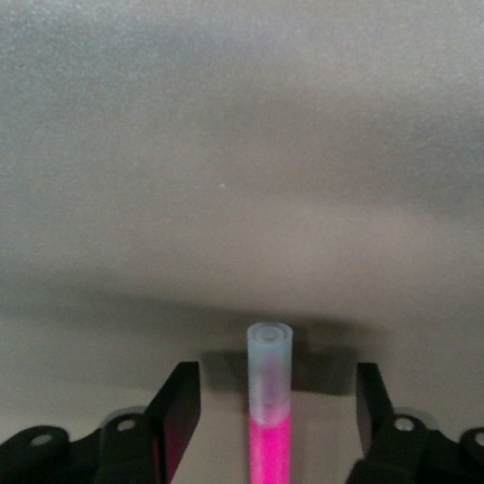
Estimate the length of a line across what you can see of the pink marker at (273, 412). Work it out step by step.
Real size ≈ 1.4 cm
Edges: (250, 412), (289, 412)
Apparent size = 289 - 250 = 39 px
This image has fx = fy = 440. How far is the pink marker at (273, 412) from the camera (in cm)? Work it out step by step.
Distance from the camera = focal length · real size / apparent size = 440 · 1.4 / 39 = 15.8 cm
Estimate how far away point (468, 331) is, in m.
0.152
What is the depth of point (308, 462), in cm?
17.7
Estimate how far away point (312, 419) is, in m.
0.169
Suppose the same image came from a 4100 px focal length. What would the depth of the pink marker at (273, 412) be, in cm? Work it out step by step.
Distance from the camera = focal length · real size / apparent size = 4100 · 1.4 / 39 = 147.2 cm
